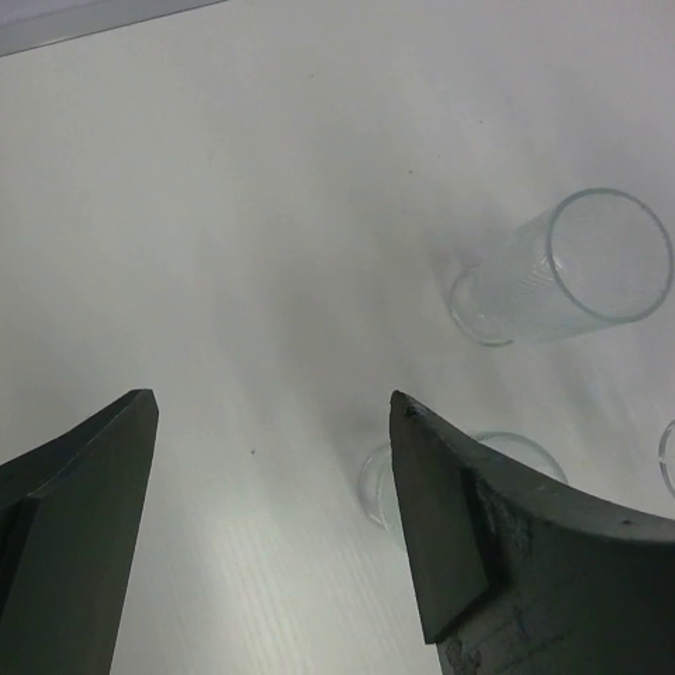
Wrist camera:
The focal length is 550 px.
How far back from the lens is the plain tumbler near (587, 267)?
310 millimetres
Determine whether the plain tumbler near (587, 267) is wider than 140 millimetres. True or false?
false
Give the true size of the plain tumbler near (587, 267) along its longest axis.
124 millimetres
